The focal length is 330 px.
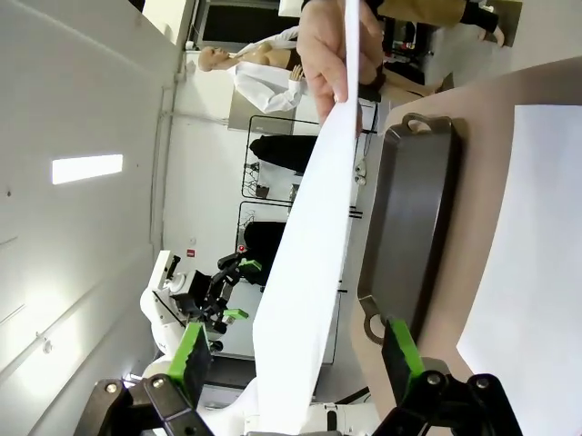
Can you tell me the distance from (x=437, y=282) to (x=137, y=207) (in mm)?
3828

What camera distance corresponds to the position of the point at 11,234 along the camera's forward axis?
1521mm

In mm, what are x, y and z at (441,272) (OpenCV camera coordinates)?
(212, 63, 436)

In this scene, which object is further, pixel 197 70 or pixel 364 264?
pixel 197 70

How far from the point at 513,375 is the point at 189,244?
4.570 m

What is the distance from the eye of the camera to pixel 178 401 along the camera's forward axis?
0.274ft

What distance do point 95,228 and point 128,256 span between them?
863 mm

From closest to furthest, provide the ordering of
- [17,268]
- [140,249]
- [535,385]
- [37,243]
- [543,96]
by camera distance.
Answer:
[535,385]
[543,96]
[17,268]
[37,243]
[140,249]

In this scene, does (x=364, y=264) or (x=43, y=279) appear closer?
(x=364, y=264)

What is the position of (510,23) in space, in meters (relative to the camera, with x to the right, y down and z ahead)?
(1.169, -1.110, 1.234)

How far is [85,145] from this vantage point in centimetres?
231.4

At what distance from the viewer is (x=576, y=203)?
0.202 metres

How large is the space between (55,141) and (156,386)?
2570mm

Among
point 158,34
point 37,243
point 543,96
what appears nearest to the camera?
point 543,96

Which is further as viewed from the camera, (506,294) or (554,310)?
(506,294)

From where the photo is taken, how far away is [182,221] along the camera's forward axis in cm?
442.0

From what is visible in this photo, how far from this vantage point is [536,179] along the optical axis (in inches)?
10.13

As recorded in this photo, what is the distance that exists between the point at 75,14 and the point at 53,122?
0.822 m

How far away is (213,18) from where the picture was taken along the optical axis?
3920mm

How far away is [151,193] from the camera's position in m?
3.980

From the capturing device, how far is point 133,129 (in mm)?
3176

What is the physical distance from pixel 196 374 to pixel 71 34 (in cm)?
268.2

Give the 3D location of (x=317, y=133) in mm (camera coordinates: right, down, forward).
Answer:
(309, -1234, 4107)
